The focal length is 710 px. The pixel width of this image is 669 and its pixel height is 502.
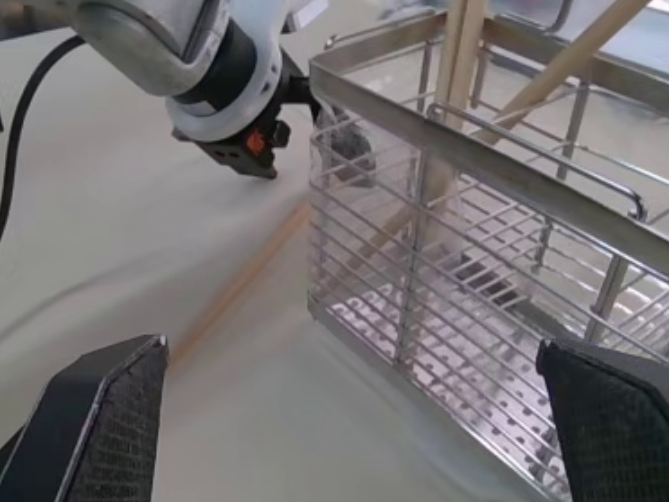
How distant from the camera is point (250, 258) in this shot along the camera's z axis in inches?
16.29

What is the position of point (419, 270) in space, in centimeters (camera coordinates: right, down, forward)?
(3.4, 0.8, 29.3)

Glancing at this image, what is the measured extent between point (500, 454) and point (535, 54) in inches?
6.49

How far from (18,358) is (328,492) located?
0.169 meters

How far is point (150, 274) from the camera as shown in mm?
398

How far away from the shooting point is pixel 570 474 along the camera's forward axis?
96mm

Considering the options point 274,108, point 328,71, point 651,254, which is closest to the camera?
point 651,254

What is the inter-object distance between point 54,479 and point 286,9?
354 mm

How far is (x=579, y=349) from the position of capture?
0.097 m

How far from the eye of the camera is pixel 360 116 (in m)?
0.272

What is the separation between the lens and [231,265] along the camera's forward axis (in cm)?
40.8

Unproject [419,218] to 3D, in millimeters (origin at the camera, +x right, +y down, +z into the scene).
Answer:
(32, -12, 277)

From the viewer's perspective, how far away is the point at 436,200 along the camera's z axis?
274 millimetres

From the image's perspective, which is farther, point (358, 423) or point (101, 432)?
point (358, 423)

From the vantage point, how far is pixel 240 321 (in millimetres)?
371

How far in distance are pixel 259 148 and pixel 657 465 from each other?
13.34 inches

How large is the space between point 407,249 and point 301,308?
10.9 centimetres

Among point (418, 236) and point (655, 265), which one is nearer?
point (655, 265)

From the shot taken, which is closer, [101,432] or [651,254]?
[101,432]

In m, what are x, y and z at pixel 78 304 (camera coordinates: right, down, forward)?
(-0.139, 0.029, 0.371)

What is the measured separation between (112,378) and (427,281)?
0.750ft

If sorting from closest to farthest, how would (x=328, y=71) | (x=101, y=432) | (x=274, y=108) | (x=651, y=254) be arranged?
(x=101, y=432)
(x=651, y=254)
(x=328, y=71)
(x=274, y=108)

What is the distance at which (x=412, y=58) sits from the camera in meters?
0.319
